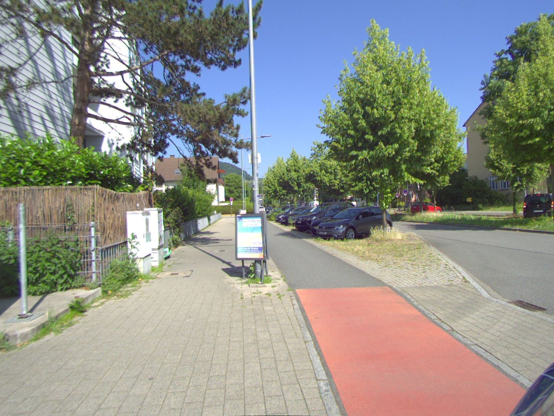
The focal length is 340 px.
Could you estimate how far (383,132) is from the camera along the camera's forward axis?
1313 centimetres

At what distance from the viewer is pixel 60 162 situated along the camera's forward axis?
21.4 feet

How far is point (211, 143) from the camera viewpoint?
1274 cm

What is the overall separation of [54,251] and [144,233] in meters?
1.99

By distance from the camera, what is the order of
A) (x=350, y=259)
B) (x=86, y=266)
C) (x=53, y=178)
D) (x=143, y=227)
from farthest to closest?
(x=350, y=259) > (x=143, y=227) > (x=53, y=178) > (x=86, y=266)

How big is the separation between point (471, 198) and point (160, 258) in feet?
146

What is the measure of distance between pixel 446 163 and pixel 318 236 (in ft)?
43.1

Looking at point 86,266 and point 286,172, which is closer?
point 86,266

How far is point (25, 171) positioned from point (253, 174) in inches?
165

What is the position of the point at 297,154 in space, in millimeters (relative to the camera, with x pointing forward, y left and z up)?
(35690, -2138, 5381)

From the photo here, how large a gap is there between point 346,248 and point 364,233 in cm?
417

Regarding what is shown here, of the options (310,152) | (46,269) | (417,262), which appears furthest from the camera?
(310,152)

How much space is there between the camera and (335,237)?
15.1m

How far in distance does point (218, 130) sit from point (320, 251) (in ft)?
16.4

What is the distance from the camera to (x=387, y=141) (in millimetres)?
13173

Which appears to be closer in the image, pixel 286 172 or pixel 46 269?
pixel 46 269

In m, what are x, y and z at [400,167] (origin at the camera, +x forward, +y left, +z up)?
(13.22, -4.77, 1.50)

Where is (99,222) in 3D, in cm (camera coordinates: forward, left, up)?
(619, 319, -25)

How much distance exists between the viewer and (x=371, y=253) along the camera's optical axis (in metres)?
10.5

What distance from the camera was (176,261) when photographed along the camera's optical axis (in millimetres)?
9509

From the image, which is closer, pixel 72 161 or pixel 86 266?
pixel 86 266

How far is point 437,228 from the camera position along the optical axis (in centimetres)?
1819

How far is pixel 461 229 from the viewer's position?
17.2 metres
